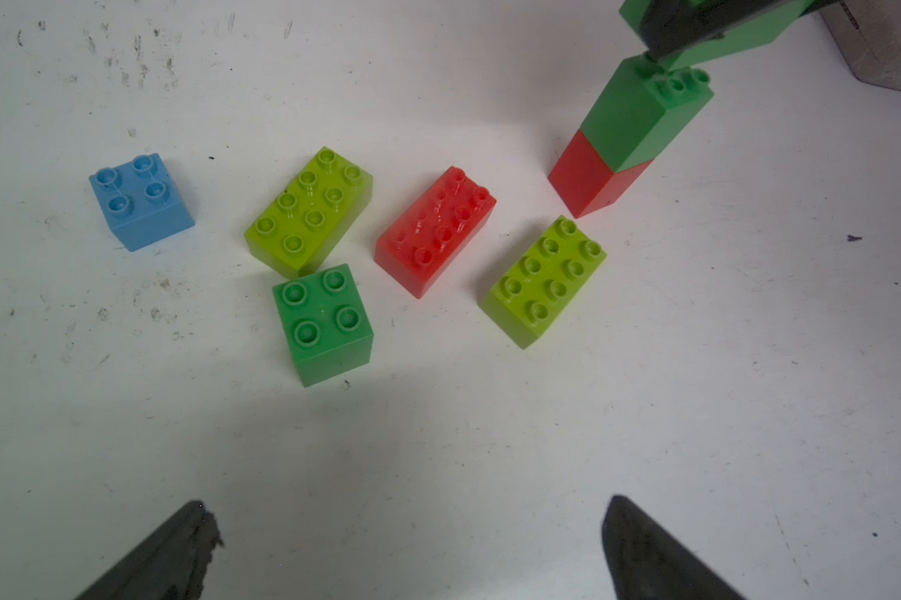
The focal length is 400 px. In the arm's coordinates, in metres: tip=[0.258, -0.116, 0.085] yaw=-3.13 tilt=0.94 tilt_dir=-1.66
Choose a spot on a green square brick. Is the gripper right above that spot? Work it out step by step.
Green square brick: pixel (323, 322)
Where the gripper would land: (386, 512)
Gap right in the image ≈ -0.028 m
Gap up in the image ≈ 0.061 m
Image right, in the arm's axes = (cos(yaw), sin(yaw)) = (cos(-3.13), sin(-3.13)) = (-1.000, -0.012)
Image up, in the arm's axes = (-sin(yaw), cos(yaw)) = (0.012, -1.000)
Move = gap right * image right + gap up * image up = -0.028 * (-1.000, -0.012) + 0.061 * (0.012, -1.000) = (0.029, -0.061) m
Goal = tip + move = (0.258, -0.116) + (0.029, -0.061) = (0.287, -0.177) m
Distance to move = sqrt(0.029^2 + (-0.061)^2) = 0.068 m
Lined up (within 0.02 m)? 0.068 >= 0.02, so no
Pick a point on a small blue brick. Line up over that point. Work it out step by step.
Small blue brick: pixel (142, 202)
Where the gripper would land: (386, 512)
Gap right in the image ≈ -0.116 m
Gap up in the image ≈ 0.119 m
Image right, in the arm's axes = (cos(yaw), sin(yaw)) = (cos(-3.13), sin(-3.13)) = (-1.000, -0.012)
Image up, in the arm's axes = (-sin(yaw), cos(yaw)) = (0.012, -1.000)
Move = gap right * image right + gap up * image up = -0.116 * (-1.000, -0.012) + 0.119 * (0.012, -1.000) = (0.117, -0.118) m
Goal = tip + move = (0.258, -0.116) + (0.117, -0.118) = (0.375, -0.234) m
Distance to move = sqrt(0.117^2 + (-0.118)^2) = 0.166 m
Lined up to begin with (within 0.02 m)? 0.166 >= 0.02, so no
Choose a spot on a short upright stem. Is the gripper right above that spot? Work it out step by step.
Short upright stem: pixel (626, 138)
Where the gripper would land: (386, 512)
Gap right in the image ≈ 0.109 m
Gap up in the image ≈ 0.150 m
Image right, in the arm's axes = (cos(yaw), sin(yaw)) = (cos(-3.13), sin(-3.13)) = (-1.000, -0.012)
Image up, in the arm's axes = (-sin(yaw), cos(yaw)) = (0.012, -1.000)
Move = gap right * image right + gap up * image up = 0.109 * (-1.000, -0.012) + 0.150 * (0.012, -1.000) = (-0.107, -0.151) m
Goal = tip + move = (0.258, -0.116) + (-0.107, -0.151) = (0.151, -0.267) m
Distance to move = sqrt((-0.107)^2 + (-0.151)^2) = 0.185 m
Lined up (within 0.02 m)? 0.185 >= 0.02, so no
